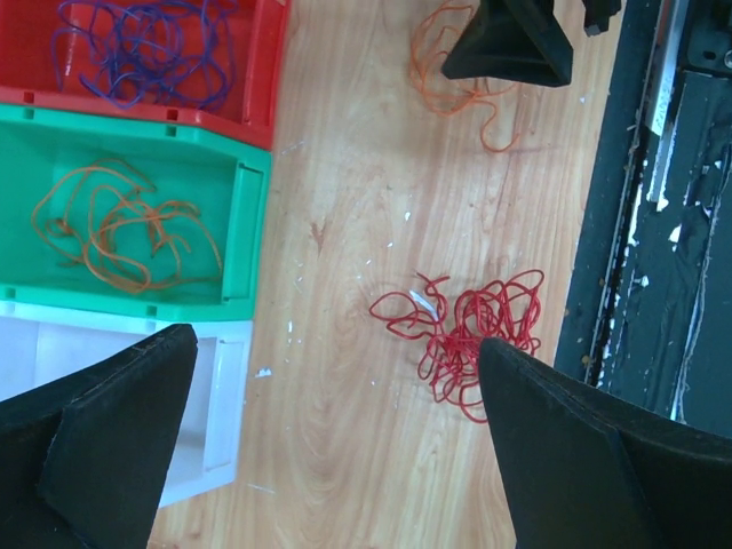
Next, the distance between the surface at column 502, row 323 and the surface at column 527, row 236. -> 2.8 inches
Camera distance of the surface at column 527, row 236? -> 15.6 inches
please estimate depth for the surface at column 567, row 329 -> 16.1 inches
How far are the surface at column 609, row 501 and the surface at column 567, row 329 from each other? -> 13.9 inches
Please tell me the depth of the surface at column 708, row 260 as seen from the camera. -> 15.9 inches
